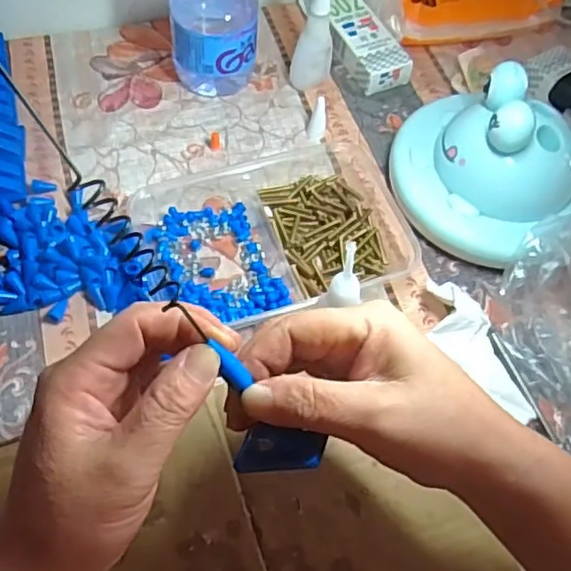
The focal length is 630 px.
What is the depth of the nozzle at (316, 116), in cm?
46.8
